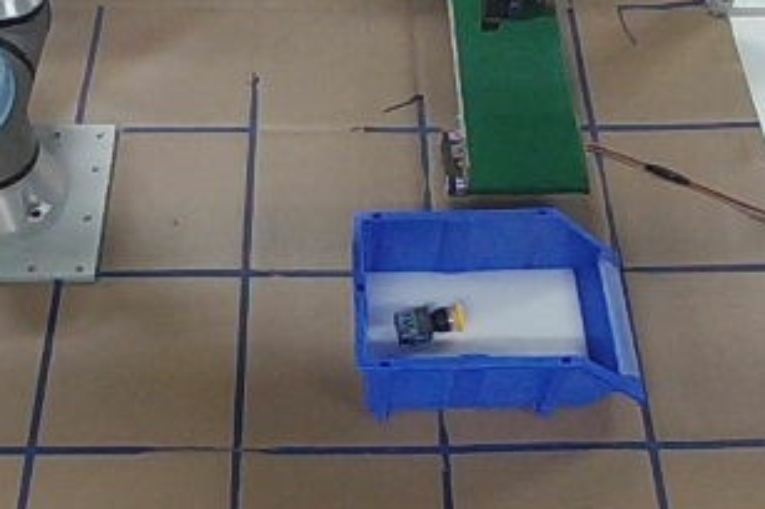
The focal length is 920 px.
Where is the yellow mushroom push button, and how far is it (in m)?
(414, 325), 1.079 m
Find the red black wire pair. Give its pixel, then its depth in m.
(661, 173), 1.249 m
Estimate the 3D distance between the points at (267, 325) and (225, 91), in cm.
39.3
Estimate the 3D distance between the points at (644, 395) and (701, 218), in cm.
28.7
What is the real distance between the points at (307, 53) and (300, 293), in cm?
41.5
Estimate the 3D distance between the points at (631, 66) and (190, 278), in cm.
71.8
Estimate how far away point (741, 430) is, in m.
1.065
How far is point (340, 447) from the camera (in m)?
1.063
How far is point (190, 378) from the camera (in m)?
1.109
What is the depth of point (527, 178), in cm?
116.9
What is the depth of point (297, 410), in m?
1.088
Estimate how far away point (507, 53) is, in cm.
126.9
